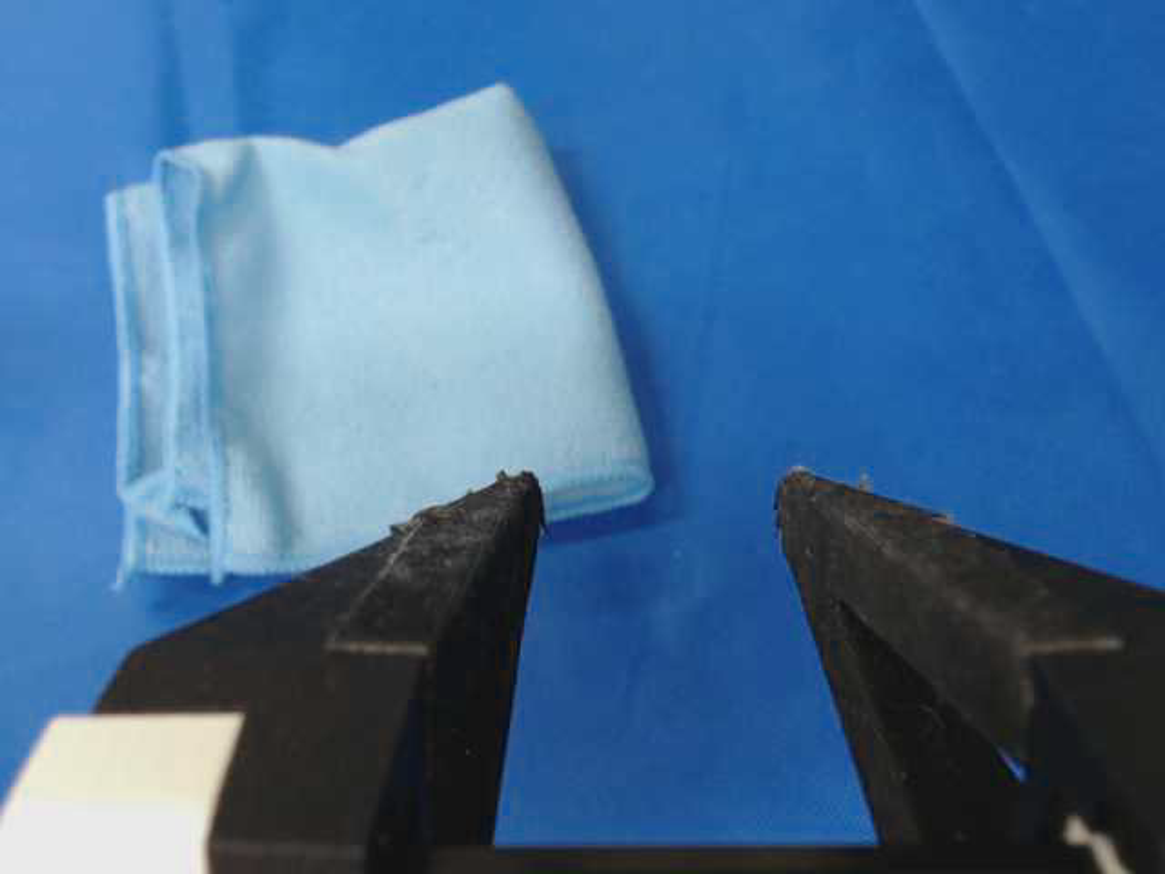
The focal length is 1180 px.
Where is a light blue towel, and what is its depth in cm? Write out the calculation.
Position in the image: (366, 328)
Opposite edges: (120, 381), (601, 288)
Size in the image = sqrt((601 - 120)^2 + (381 - 288)^2) = 490 px
Physical size: about 14.7 cm
Distance from the camera = focal length * physical size / size in the image = 1180 * 14.7 / 490 = 35.4 cm
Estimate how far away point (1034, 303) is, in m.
0.375
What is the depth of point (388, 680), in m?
0.083
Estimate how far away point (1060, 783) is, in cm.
8.5
